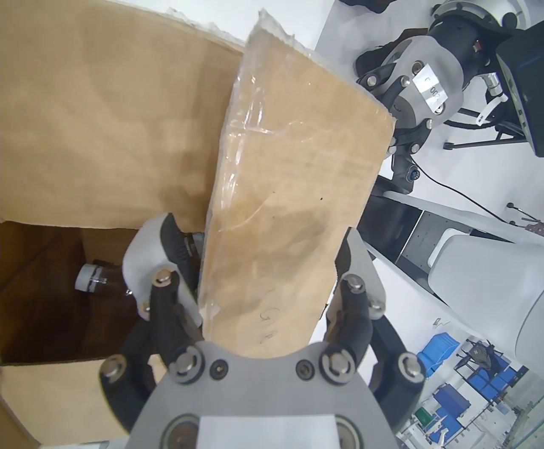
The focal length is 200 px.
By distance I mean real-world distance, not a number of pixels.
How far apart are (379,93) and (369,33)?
1074 mm

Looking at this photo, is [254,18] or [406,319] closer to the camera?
[254,18]

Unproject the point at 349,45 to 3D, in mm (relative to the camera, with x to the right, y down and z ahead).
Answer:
(370, -788, 831)

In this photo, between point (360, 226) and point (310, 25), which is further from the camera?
point (360, 226)

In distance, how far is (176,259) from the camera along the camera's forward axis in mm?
102

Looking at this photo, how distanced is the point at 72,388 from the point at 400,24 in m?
1.491

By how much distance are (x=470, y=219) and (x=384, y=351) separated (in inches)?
21.57

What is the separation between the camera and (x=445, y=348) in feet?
8.147

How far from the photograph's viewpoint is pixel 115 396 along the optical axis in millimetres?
61

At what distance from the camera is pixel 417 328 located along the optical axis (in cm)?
223.1

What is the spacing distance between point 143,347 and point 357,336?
8.0 centimetres

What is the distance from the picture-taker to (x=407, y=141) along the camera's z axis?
0.173 m

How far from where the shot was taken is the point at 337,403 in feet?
0.166

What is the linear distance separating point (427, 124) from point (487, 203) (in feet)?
7.758

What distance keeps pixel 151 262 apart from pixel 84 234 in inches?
7.88

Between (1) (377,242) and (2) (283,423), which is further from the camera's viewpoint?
(1) (377,242)

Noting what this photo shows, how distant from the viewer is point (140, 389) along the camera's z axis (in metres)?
0.066

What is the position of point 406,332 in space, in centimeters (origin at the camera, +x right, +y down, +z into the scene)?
(157.2, 116.7, 217.0)

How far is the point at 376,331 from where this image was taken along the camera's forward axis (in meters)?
0.077

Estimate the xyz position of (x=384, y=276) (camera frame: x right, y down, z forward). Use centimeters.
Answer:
(96.6, 39.4, 161.2)

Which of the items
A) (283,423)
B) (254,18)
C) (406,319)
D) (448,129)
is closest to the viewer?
(283,423)

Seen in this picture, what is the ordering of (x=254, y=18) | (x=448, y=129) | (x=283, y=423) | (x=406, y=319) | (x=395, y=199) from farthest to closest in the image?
(x=406, y=319) → (x=448, y=129) → (x=395, y=199) → (x=254, y=18) → (x=283, y=423)

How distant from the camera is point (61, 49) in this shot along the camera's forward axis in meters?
0.075
